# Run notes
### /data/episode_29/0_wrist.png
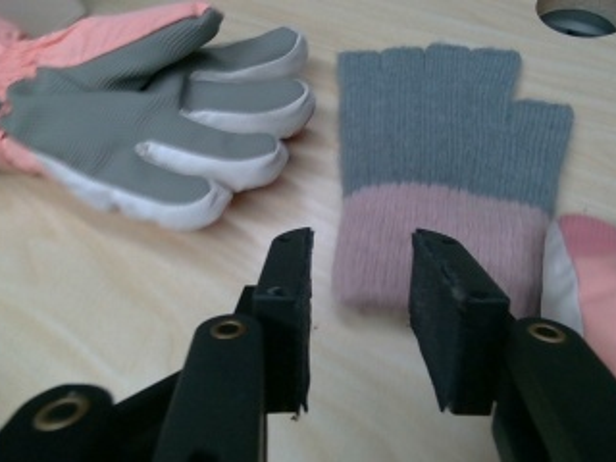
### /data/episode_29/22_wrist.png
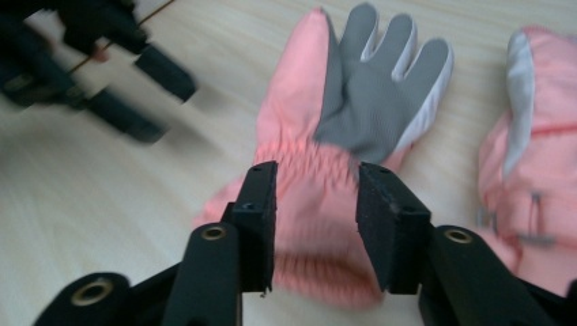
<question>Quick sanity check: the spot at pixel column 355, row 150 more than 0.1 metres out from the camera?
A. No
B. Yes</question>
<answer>B</answer>
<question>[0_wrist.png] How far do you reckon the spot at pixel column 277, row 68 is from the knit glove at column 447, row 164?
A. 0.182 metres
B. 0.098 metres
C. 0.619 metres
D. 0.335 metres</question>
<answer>B</answer>
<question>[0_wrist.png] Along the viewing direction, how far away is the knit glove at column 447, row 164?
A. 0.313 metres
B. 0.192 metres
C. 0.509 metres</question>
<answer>B</answer>
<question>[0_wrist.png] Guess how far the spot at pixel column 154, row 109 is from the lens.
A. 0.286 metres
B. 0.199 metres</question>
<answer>B</answer>
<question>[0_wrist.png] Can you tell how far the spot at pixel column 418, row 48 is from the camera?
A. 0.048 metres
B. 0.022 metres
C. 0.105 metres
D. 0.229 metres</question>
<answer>D</answer>
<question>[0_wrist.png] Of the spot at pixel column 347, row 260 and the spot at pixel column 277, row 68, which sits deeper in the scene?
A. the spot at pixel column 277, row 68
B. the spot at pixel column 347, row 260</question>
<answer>A</answer>
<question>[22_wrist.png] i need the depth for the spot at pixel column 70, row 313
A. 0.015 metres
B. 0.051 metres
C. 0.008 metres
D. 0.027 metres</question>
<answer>B</answer>
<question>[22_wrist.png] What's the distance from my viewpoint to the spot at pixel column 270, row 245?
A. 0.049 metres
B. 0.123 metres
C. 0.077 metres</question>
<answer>C</answer>
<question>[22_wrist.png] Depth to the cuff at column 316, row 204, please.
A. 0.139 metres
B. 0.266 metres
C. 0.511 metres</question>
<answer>A</answer>
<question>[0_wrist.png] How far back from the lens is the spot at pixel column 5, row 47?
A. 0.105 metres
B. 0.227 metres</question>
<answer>B</answer>
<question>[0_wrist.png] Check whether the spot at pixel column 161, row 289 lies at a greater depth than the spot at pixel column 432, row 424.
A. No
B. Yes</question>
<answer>B</answer>
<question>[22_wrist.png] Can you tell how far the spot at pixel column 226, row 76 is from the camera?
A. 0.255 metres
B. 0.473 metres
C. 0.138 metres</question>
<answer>A</answer>
